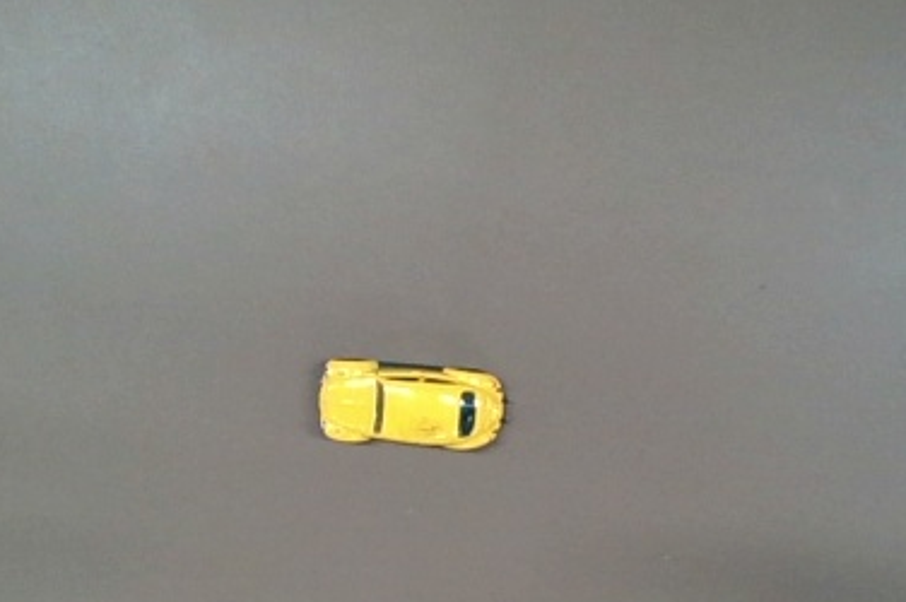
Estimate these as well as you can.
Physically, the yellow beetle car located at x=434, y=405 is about 10.6 centimetres in length.
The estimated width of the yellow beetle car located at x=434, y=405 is 4.5 centimetres.
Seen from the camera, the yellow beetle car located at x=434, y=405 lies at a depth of 52.1 centimetres.
